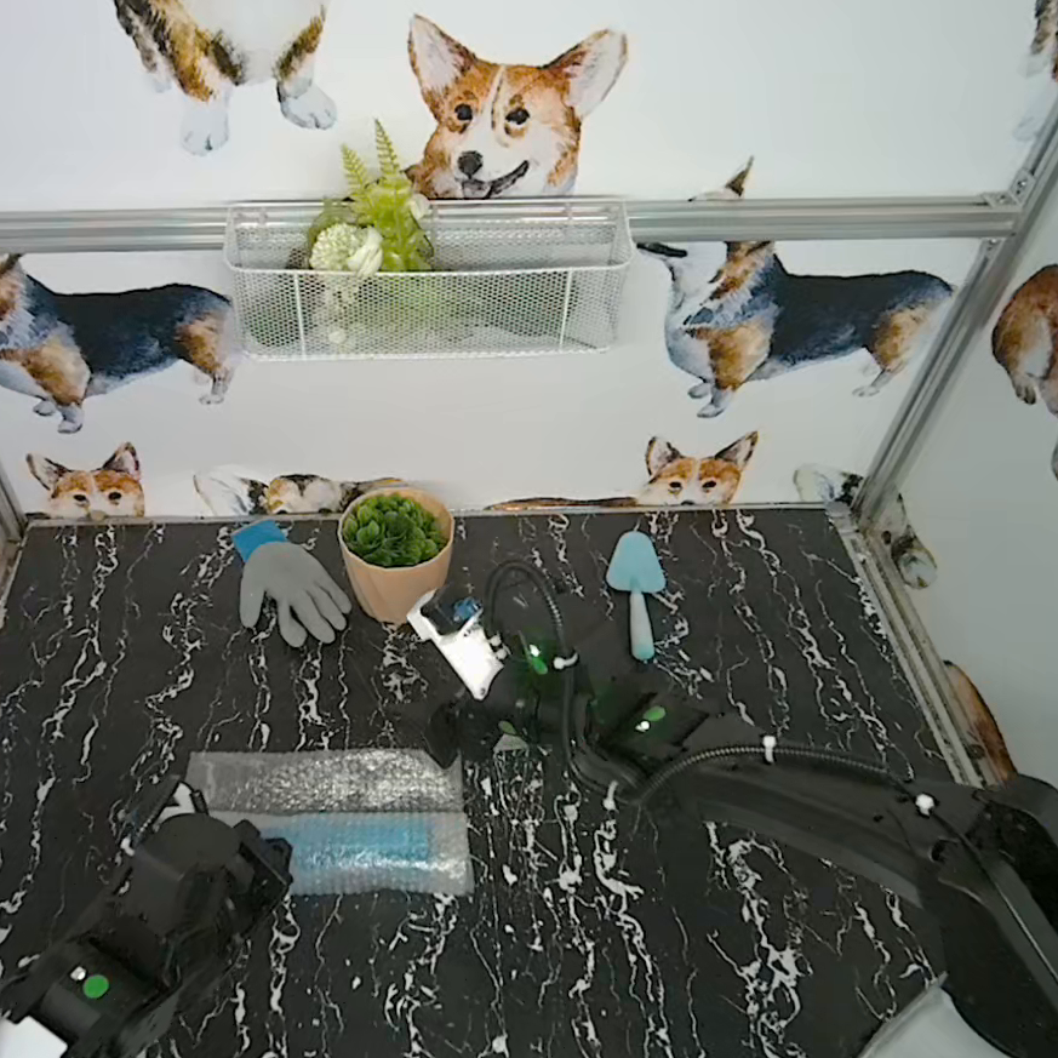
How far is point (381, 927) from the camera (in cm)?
88.6
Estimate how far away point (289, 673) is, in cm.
108.3
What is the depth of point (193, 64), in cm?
84.8
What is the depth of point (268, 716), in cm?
104.4
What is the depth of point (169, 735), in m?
1.024
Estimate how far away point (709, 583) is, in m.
1.162
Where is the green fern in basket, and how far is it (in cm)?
(377, 223), 83.7 cm
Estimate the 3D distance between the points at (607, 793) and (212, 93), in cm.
74.0
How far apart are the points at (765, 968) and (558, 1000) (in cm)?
20.1
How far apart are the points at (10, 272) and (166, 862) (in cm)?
72.2
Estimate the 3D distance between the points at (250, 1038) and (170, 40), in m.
0.913
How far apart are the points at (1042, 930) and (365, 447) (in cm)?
92.0
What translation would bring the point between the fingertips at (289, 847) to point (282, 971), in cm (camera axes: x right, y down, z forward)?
-1.1, 12.8, 3.9
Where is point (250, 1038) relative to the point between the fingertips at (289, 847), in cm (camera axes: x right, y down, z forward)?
-3.5, 17.2, -0.1
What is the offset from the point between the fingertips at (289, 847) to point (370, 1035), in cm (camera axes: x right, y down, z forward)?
7.3, 17.2, 0.3
